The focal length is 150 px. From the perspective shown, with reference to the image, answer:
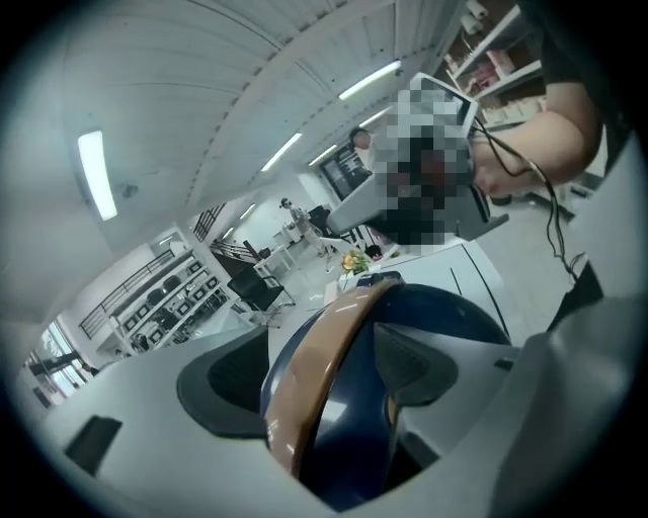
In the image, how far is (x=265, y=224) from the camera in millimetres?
5386

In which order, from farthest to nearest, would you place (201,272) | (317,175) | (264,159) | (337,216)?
(317,175)
(264,159)
(201,272)
(337,216)

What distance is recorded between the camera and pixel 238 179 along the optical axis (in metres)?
3.447

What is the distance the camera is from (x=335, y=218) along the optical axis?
14.7cm

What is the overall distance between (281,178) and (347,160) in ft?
8.833

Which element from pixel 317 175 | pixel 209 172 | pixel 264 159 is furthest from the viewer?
pixel 317 175

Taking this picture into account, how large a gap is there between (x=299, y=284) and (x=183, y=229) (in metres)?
2.713

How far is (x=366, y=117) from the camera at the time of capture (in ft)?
12.266

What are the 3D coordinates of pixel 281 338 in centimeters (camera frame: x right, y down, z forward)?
(-54.7, 115.9, 189.5)

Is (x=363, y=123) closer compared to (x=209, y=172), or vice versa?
(x=209, y=172)

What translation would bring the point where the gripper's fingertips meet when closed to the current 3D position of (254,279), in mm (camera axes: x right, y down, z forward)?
(-1106, 369, 2241)

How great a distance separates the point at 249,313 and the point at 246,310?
0.301 meters

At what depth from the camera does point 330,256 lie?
3472 millimetres

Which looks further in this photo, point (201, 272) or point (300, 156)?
point (300, 156)

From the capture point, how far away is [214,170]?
2.362 meters

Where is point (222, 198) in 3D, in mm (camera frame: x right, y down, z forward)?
(-2577, -1428, 3412)

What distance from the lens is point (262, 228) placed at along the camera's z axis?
17.888 ft

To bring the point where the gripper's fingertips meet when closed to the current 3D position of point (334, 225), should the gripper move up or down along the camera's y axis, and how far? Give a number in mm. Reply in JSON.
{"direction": "up", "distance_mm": 82}

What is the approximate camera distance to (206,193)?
2.873 metres

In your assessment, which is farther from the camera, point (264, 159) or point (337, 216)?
point (264, 159)

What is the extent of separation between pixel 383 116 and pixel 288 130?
3.536 m

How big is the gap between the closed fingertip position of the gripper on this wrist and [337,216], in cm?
9.7

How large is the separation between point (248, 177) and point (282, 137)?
153.1 cm

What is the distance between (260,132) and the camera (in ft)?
7.350

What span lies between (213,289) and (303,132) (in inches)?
159.50

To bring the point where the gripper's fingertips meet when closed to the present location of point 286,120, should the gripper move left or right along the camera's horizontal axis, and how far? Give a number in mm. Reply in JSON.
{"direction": "left", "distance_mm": 700}

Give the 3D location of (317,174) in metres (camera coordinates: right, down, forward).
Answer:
(-0.183, -3.160, 5.654)
